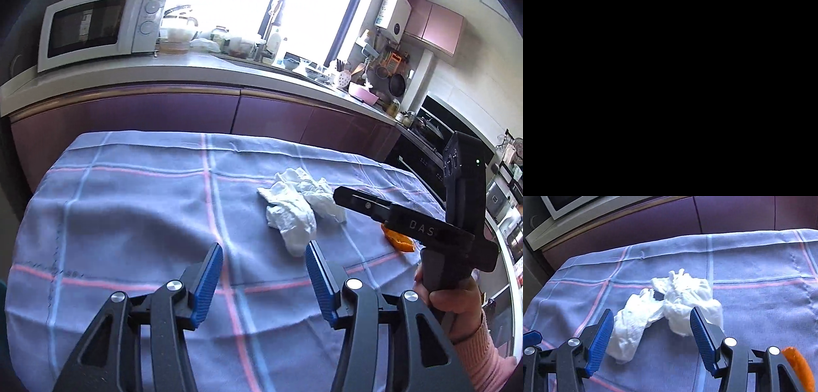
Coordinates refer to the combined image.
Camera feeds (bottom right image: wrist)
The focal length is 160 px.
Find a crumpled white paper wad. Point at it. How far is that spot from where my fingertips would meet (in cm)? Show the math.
Where the fingertips would meet: pixel (652, 316), depth ≈ 12.9 cm
Crumpled white paper wad: pixel (670, 308), depth ≈ 16.0 cm
Ahead = object depth - fingertip depth = 16.0 - 12.9 = 3.1 cm
Right of the fingertips ≈ 1.9 cm
Down from the fingertips ≈ 0.0 cm
Distance = sqrt(ahead^2 + right^2 + down^2) = sqrt(3.1^2 + 1.9^2 + 0.0^2) = 3.6 cm
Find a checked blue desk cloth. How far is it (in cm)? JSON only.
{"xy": [766, 274], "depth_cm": 16.5}
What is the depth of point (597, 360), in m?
0.075
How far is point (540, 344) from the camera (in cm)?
20.5
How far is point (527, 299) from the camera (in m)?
0.739
